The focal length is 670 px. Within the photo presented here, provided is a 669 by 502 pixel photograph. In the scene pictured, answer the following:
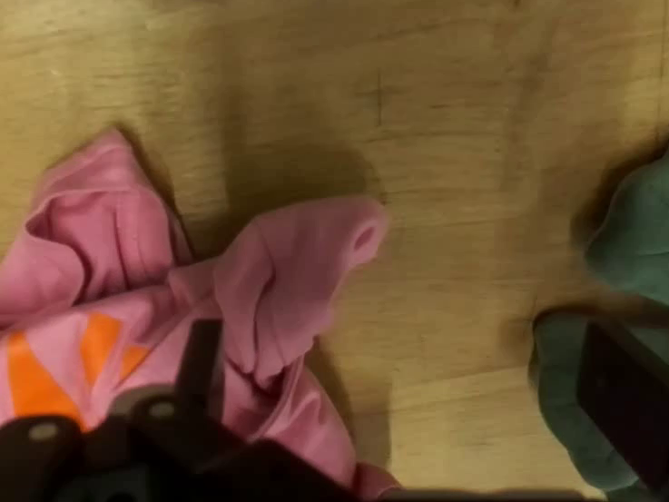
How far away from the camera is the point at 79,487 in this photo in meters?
0.104

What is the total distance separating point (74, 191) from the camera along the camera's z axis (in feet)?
0.649

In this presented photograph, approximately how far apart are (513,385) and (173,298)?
0.477ft

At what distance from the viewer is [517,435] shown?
11.24 inches

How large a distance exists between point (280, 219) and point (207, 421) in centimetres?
9.9

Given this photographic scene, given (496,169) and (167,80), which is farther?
(496,169)

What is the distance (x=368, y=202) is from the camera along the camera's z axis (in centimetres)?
20.6

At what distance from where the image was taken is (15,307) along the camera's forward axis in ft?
0.710

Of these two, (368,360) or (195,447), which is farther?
(368,360)

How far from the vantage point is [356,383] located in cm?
26.3

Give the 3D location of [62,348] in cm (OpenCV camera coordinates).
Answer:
(-8.3, 3.0, 19.7)

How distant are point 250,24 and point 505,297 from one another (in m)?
0.137

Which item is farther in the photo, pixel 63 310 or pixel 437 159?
pixel 437 159

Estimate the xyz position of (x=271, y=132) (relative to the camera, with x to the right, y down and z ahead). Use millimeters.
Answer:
(-21, -40, 222)

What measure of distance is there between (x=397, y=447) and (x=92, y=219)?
15.5 centimetres

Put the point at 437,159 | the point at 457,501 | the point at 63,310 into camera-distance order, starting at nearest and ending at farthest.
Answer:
1. the point at 457,501
2. the point at 63,310
3. the point at 437,159

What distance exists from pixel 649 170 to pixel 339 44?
11.4 centimetres

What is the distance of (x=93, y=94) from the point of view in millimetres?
208

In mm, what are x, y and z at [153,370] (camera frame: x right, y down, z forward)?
(-55, 36, 197)

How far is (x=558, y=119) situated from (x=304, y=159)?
8.9cm

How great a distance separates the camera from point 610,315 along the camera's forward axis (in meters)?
0.272

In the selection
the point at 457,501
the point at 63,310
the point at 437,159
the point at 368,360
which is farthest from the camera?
the point at 368,360

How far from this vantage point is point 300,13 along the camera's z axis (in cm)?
21.0
